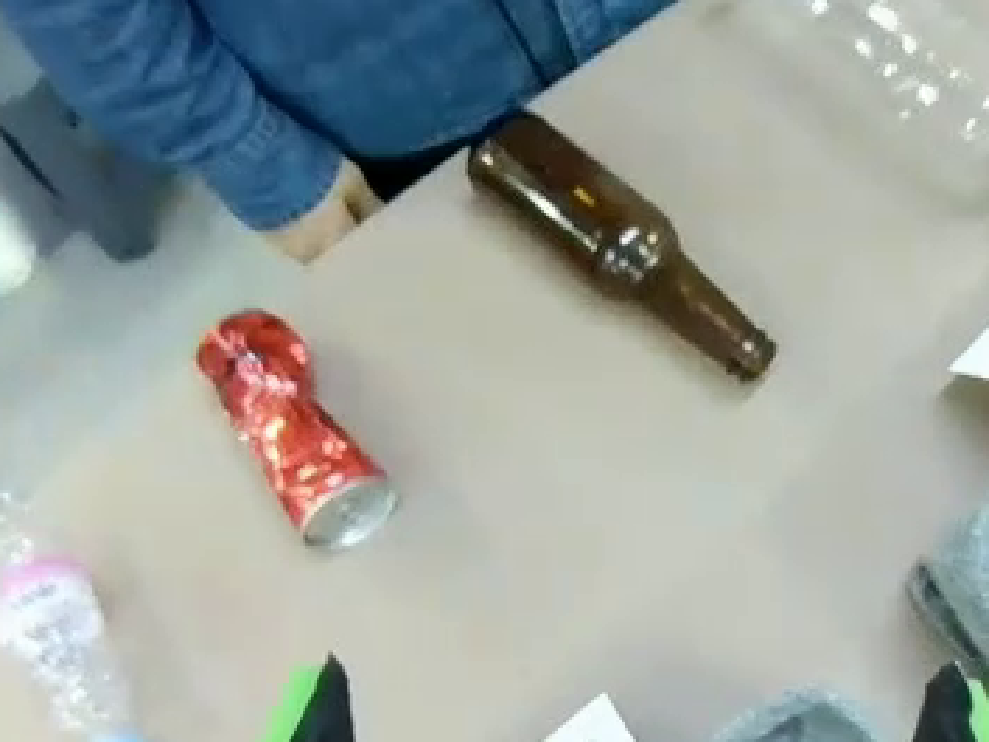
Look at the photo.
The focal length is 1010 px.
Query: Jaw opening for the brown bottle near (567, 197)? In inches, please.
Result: 2 inches
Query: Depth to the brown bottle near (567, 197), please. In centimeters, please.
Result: 50 centimeters
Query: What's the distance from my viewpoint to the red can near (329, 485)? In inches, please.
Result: 18 inches
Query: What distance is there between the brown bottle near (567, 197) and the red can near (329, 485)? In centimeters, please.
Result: 18 centimeters
